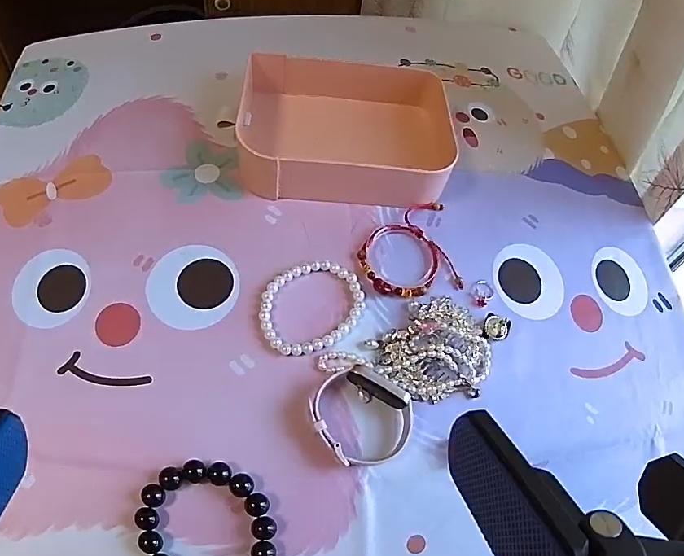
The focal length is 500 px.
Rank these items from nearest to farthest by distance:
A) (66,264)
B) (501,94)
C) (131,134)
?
(66,264), (131,134), (501,94)

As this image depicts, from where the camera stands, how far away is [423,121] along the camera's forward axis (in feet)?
1.502

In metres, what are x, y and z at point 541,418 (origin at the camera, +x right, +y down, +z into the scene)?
(0.150, 0.099, 0.337)

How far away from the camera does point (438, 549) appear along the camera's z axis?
0.941ft

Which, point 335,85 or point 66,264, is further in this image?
point 335,85

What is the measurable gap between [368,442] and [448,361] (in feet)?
0.244

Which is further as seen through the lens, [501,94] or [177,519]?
[501,94]

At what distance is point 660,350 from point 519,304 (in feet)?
0.499

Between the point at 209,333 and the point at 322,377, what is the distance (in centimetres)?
8.4

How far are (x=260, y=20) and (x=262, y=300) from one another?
1.180 ft

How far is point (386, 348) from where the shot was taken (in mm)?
341

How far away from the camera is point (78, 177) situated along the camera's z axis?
1.267 ft

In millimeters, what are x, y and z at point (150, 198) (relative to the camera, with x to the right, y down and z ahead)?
(-155, -66, 384)

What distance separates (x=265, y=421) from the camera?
0.313 m

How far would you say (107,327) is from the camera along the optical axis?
328 mm

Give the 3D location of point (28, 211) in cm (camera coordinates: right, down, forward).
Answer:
(-26.5, -5.8, 36.5)

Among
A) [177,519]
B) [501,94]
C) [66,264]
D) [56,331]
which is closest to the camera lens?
[177,519]

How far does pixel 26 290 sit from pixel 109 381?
0.107m

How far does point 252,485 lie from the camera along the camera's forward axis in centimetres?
28.6

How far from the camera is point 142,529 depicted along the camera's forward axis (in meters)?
0.261

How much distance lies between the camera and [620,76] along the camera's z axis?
0.441 meters

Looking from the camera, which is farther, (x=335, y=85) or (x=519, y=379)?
(x=335, y=85)

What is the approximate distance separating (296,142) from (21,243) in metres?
0.252
